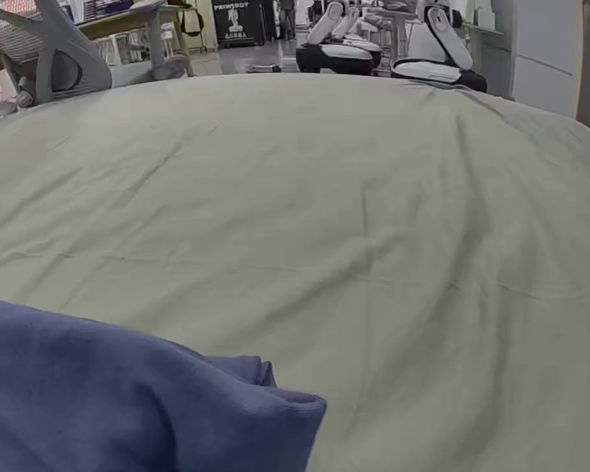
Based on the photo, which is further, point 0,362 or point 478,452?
point 478,452

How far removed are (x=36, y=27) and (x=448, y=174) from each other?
106.8 cm

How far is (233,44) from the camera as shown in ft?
22.33

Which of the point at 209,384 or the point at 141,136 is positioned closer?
the point at 209,384

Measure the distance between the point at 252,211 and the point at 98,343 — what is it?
0.19 meters

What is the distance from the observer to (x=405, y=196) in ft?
1.02

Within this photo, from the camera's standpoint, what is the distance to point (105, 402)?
8.9 centimetres

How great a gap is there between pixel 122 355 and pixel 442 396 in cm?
13.8

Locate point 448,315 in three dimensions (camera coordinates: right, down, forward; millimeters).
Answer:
(87, 39, 197)

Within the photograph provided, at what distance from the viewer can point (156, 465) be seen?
83 mm

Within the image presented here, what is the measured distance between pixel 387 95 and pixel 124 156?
49.8 cm

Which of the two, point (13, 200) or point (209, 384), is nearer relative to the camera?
point (209, 384)

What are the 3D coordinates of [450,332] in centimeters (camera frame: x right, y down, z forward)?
(8.5, 4.5, 18.7)

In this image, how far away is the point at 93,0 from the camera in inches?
63.32

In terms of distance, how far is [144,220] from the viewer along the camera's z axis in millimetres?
265

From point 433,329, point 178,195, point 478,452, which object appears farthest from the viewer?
point 178,195

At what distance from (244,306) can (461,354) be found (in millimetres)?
116

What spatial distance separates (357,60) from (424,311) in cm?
354.0

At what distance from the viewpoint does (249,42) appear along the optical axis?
22.223 ft

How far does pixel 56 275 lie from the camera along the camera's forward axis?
206mm

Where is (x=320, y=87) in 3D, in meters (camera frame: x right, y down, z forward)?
(0.064, -0.290, 0.715)

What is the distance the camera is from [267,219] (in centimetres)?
26.9

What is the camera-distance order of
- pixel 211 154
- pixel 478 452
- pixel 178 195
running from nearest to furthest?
pixel 478 452 → pixel 178 195 → pixel 211 154
